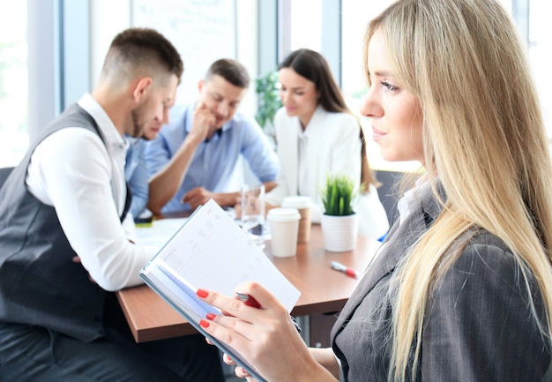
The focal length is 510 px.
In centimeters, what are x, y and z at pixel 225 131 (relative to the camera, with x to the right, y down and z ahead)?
(-31, -37, 316)

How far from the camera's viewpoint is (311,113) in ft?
9.41

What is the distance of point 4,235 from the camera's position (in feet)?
4.91

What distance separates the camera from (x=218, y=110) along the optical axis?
295 cm

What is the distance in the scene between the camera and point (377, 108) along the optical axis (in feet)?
3.24

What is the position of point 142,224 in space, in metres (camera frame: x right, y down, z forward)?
(-0.55, 0.14, 2.09)

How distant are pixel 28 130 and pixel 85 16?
88 centimetres

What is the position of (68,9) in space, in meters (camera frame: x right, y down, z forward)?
(-1.43, -1.25, 3.49)

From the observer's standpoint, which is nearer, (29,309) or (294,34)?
(29,309)

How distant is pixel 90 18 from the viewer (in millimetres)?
3615

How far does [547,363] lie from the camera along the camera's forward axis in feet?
2.35

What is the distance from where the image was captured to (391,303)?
82 cm

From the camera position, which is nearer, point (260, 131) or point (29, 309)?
point (29, 309)

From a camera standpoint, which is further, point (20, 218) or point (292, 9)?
point (292, 9)

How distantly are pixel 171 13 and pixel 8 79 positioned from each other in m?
1.30

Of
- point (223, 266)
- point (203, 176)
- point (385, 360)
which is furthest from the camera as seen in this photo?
point (203, 176)

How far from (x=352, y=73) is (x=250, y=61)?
3.12ft

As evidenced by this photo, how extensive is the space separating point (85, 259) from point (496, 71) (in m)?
1.11

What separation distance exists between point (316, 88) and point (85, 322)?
1.82 meters

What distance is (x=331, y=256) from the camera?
170 cm

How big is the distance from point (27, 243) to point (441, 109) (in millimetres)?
1219

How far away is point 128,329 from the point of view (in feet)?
5.53

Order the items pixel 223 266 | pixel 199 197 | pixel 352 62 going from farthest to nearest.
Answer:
pixel 352 62 → pixel 199 197 → pixel 223 266
